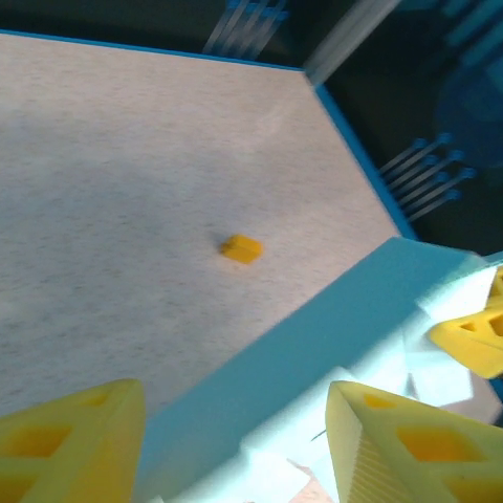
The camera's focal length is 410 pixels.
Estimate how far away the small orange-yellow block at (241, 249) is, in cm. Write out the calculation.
True size ~ 4.5 cm
Endpoints: (224, 242), (259, 256)
Size in the image = sqrt((259 - 224)**2 + (256 - 242)**2) = 38 px
Depth = focal length * true size / size in the image = 410 * 4.5 / 38 = 48.6 cm
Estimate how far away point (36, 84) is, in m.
0.455
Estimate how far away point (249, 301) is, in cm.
47.9
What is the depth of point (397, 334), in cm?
19.1
